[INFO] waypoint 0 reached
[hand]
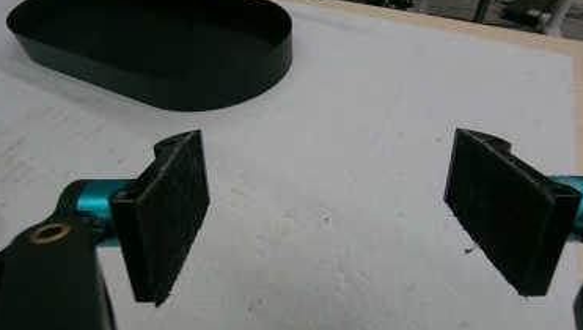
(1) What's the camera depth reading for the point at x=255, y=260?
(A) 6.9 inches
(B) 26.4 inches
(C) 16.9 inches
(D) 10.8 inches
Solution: A
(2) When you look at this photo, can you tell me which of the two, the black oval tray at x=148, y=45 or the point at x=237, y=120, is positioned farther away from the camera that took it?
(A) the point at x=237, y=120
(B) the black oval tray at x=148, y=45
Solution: B
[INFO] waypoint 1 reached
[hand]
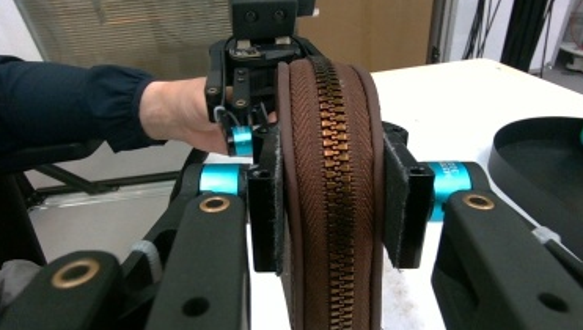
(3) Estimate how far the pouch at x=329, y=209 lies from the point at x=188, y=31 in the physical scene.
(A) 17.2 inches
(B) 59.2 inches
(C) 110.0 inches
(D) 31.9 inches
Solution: B
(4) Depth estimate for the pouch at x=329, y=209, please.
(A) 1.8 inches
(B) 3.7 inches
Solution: B
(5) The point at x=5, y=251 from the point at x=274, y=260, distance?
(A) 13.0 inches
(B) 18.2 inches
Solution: B
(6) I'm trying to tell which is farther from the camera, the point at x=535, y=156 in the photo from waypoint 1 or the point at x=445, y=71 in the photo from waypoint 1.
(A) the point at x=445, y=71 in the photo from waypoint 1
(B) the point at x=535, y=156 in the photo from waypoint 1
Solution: A
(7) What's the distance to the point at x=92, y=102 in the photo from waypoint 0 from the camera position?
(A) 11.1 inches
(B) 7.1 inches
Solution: A
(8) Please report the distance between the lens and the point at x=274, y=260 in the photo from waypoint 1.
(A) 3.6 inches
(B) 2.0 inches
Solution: A
